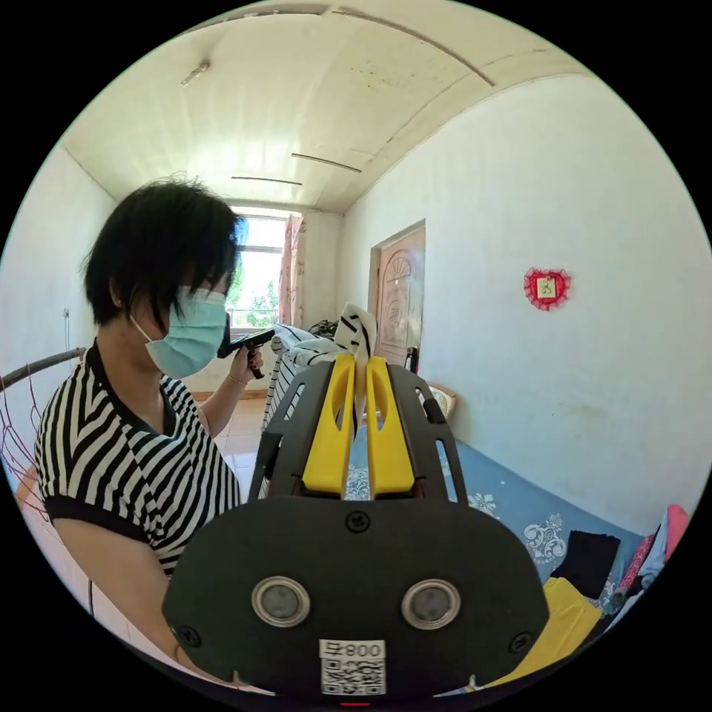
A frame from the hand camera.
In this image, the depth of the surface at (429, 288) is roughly 1.85 m.
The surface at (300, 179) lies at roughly 2.53 m from the camera.
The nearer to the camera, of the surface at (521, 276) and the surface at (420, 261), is the surface at (521, 276).
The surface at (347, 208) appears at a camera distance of 3.45 m.
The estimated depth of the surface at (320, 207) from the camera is 3.40 m.
